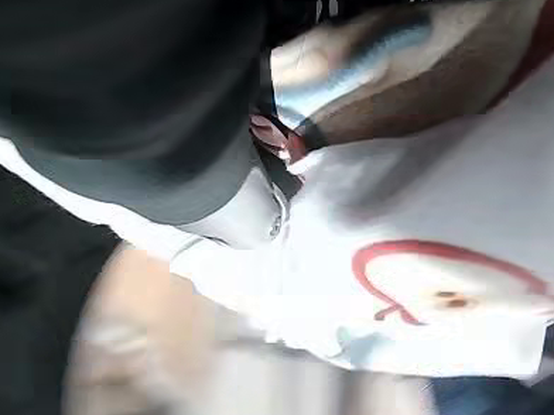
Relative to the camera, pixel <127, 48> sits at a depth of 6.5 cm.
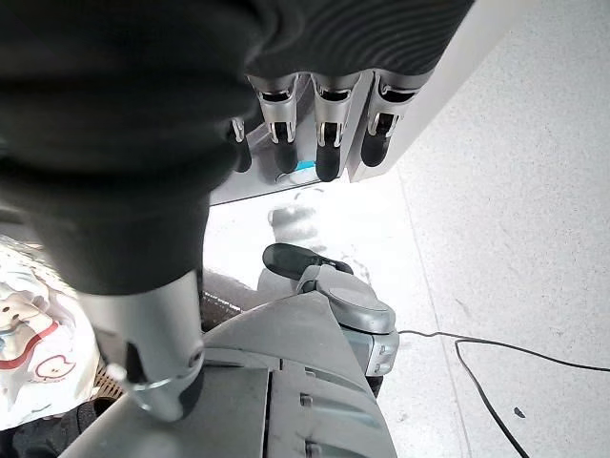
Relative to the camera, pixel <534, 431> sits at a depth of 58.8 cm.
